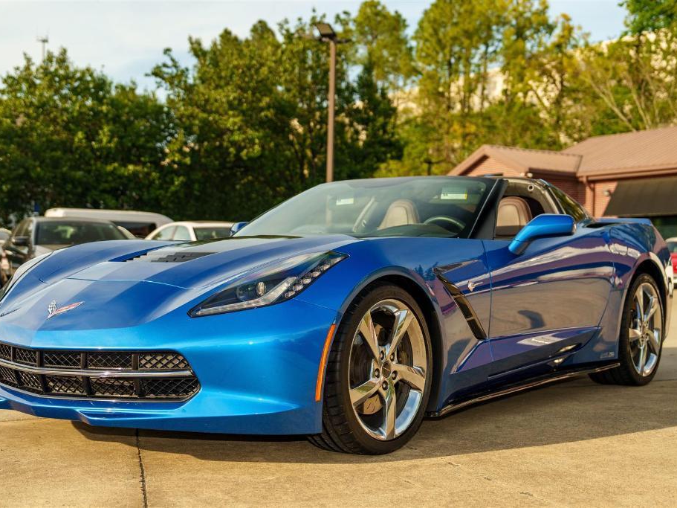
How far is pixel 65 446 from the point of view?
13.9ft

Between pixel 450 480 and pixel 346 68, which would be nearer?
pixel 450 480

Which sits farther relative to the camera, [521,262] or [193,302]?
[521,262]

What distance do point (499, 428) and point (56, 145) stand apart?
106ft

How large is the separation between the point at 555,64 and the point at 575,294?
47.5 metres

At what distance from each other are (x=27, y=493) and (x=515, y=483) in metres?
1.97

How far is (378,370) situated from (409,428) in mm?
359

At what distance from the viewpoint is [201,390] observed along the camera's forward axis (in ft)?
12.0

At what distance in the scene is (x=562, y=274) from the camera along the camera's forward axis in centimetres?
528

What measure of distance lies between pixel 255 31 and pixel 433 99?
57.6ft

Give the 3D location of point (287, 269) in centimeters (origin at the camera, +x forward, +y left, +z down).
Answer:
(386, 23, 7)

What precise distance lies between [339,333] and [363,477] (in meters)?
0.61

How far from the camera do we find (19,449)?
419 cm

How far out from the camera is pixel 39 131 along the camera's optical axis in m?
34.1

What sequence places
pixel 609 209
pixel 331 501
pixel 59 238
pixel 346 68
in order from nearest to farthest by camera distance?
pixel 331 501
pixel 59 238
pixel 609 209
pixel 346 68

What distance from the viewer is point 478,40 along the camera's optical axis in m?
53.2

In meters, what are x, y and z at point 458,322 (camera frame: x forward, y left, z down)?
(4.39, -0.60, 0.34)

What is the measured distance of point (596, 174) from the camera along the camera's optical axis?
34.4 meters

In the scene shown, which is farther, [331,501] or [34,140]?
[34,140]

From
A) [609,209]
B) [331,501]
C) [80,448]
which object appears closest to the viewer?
[331,501]

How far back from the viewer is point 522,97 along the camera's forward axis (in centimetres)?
5262

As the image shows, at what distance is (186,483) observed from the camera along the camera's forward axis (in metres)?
3.59

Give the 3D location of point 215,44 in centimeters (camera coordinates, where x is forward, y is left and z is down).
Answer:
(4019, 563, -963)
